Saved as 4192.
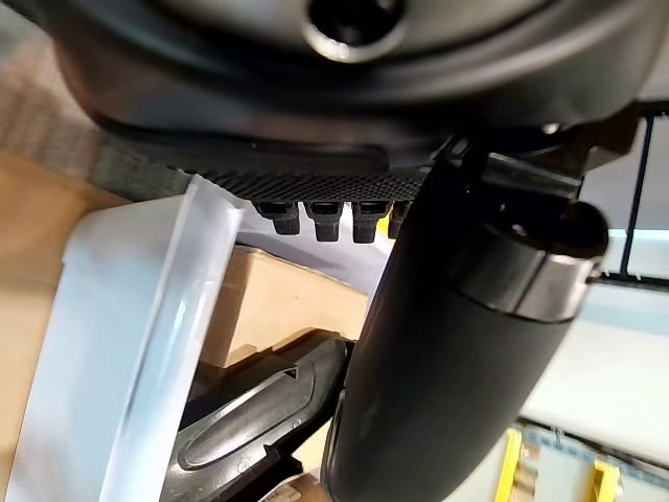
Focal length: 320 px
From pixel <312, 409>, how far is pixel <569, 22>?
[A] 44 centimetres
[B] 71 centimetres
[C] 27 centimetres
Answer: [A]
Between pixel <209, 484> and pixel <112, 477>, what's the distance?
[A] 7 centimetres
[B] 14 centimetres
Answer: [B]
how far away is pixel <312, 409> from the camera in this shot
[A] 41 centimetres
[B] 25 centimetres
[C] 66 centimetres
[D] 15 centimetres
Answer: [A]
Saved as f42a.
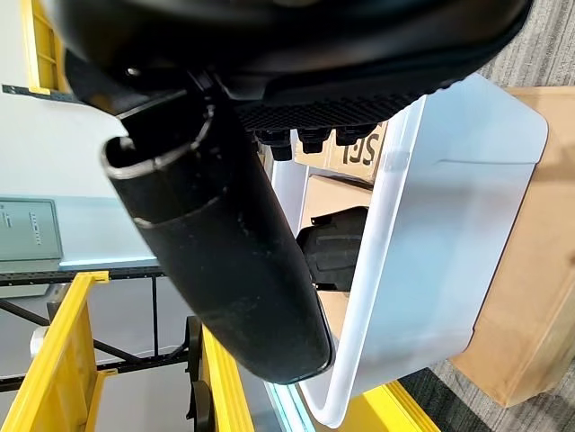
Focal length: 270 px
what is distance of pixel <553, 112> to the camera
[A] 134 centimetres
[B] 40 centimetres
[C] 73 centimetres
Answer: [B]
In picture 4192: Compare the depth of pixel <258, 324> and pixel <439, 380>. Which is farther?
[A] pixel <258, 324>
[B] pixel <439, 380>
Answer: [A]
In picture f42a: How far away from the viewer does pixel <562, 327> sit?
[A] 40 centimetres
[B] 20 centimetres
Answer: [A]
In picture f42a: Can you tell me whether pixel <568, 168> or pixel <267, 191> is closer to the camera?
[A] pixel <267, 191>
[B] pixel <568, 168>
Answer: [A]
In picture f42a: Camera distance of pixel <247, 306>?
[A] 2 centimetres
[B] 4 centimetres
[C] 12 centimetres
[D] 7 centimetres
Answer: [D]
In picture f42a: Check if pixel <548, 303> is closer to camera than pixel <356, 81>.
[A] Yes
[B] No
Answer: [B]
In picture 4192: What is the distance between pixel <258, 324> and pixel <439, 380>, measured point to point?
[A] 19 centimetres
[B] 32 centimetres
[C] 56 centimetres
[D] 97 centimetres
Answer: [B]
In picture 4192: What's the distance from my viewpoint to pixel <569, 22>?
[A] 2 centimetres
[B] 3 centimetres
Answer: [B]
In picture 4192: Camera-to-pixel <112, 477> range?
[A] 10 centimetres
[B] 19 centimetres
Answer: [B]
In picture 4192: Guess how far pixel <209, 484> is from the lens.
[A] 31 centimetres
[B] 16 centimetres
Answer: [A]
